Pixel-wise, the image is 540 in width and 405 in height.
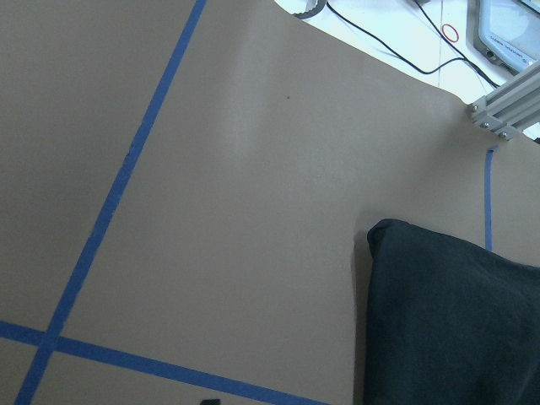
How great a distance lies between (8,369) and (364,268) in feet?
0.971

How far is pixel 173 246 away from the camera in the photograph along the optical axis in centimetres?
32.2

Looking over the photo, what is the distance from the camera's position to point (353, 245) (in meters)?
0.388

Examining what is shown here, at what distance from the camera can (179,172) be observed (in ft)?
1.132

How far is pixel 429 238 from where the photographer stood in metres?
0.423

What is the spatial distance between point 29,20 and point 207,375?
0.336 meters

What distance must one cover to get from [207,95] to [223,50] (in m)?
0.061

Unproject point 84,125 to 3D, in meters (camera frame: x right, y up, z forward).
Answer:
(-0.155, 0.067, 0.328)

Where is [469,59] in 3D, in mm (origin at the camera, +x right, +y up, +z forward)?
(382, 279, 751)

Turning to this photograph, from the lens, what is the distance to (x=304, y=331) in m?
0.339

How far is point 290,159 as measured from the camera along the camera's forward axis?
39.3cm

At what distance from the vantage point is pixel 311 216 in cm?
38.1

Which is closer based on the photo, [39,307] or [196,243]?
[39,307]

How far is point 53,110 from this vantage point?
323mm

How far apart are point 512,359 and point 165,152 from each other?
0.389 meters

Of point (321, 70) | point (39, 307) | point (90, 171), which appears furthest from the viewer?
point (321, 70)

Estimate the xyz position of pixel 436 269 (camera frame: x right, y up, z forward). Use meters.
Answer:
(0.174, -0.068, 0.410)

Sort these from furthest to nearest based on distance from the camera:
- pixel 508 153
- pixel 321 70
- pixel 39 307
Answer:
pixel 508 153, pixel 321 70, pixel 39 307

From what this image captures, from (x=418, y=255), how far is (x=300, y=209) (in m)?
0.137

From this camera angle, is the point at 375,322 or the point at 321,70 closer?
the point at 375,322

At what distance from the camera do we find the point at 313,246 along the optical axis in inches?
14.57

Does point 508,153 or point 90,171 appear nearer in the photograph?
point 90,171

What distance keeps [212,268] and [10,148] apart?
0.595ft
